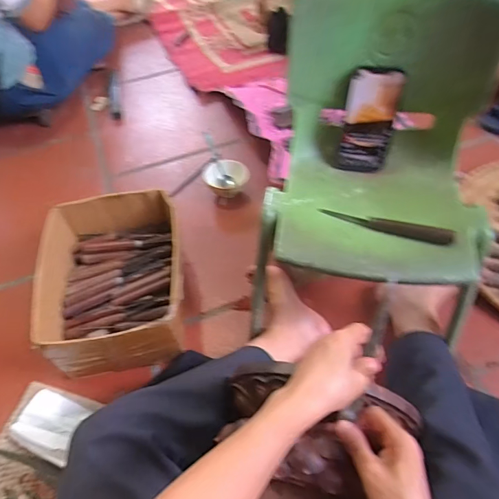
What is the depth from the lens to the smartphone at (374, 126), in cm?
63.7
